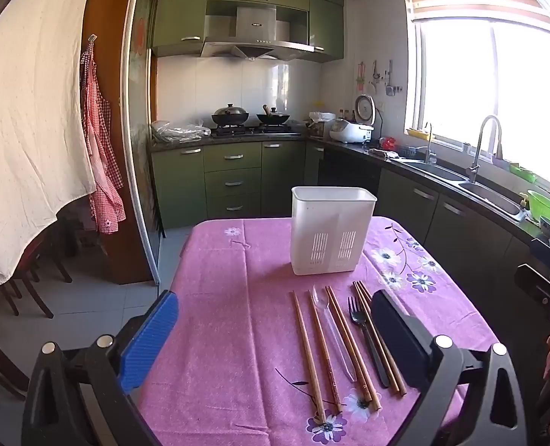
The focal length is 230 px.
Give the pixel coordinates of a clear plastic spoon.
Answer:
(331, 328)

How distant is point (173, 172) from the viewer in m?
1.640

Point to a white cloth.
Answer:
[23, 113]

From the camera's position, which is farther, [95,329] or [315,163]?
[315,163]

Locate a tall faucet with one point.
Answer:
(477, 147)

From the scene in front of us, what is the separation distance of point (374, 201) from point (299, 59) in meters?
2.408

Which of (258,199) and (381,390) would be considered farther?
(258,199)

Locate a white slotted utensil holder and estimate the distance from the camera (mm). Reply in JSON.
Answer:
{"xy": [333, 230], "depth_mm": 393}

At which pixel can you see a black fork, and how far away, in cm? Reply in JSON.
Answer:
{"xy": [375, 357], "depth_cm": 27.0}

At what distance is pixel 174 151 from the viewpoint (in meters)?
1.573

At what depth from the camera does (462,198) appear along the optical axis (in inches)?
28.84

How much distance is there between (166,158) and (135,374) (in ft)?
5.834

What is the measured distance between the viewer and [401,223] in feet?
3.647

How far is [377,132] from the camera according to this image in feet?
5.715

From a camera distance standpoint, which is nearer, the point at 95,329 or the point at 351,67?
the point at 95,329

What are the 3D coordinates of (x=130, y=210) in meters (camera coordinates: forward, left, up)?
(1.089, 0.785, 0.070)

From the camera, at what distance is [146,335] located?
7.5cm

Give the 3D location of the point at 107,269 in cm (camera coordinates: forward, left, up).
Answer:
(142.7, 128.3, -34.7)

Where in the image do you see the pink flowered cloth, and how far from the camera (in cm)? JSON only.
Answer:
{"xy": [219, 283], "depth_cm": 41.3}

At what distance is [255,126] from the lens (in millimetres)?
2137

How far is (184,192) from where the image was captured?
1.755 m

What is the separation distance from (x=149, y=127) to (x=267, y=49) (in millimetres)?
1204

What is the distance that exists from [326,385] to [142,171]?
5.036ft
